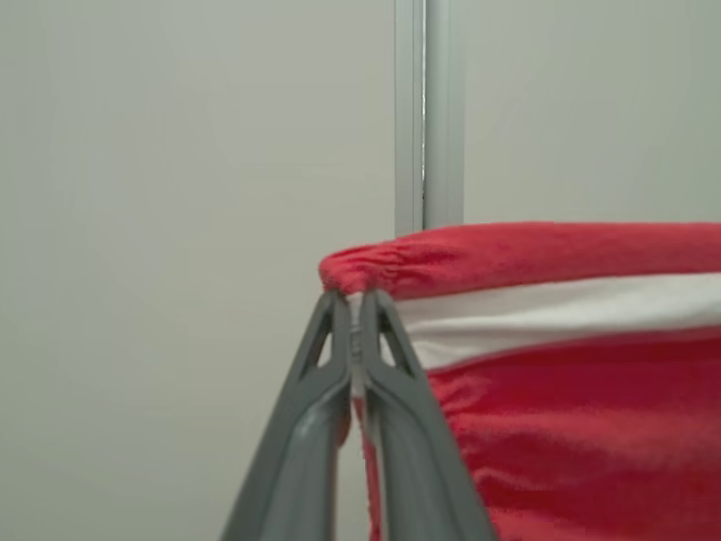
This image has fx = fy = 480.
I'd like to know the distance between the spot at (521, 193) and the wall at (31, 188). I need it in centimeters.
43.4
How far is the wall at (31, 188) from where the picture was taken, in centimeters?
35.7
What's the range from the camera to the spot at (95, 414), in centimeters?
38.8
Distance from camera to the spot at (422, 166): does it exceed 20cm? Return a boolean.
true
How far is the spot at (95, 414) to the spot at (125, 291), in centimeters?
10.3
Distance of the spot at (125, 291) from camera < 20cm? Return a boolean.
false
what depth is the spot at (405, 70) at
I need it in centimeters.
43.7
